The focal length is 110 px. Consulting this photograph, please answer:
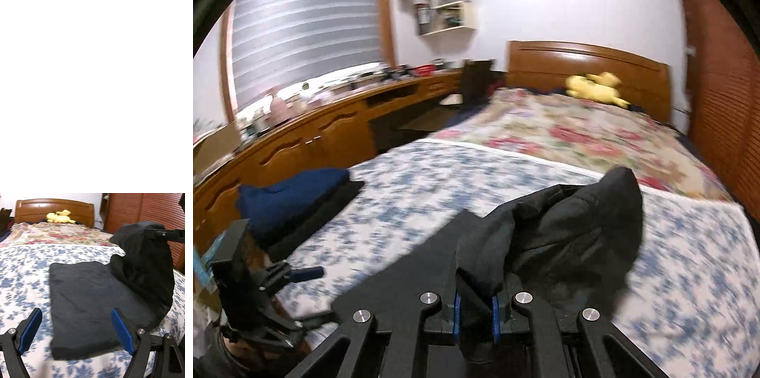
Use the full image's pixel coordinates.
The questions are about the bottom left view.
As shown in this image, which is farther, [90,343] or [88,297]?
[88,297]

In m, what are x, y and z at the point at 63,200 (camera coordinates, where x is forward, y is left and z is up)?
(1.364, 0.434, 1.450)

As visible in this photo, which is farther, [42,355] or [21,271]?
[21,271]

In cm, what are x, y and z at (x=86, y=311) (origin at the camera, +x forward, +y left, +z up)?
(22.9, 1.2, -5.6)

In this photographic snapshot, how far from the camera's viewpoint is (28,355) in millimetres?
120

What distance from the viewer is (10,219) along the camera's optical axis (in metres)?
1.034

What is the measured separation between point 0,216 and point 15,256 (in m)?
0.847

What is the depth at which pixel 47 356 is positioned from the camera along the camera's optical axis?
0.129 meters

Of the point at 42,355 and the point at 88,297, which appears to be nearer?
the point at 42,355

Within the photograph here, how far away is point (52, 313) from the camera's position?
0.200 metres

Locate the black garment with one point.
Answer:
[88, 304]

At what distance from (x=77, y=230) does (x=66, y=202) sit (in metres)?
0.718

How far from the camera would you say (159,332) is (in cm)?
22.0

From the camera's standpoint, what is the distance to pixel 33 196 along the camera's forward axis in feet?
3.640

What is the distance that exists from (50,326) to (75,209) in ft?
6.384

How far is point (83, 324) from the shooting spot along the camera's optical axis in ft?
0.642

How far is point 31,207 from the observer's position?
3.886 feet

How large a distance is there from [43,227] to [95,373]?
151.7cm

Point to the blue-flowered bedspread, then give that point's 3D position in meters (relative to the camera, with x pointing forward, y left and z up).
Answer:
[9, 287], at (0.248, 0.243, -0.007)
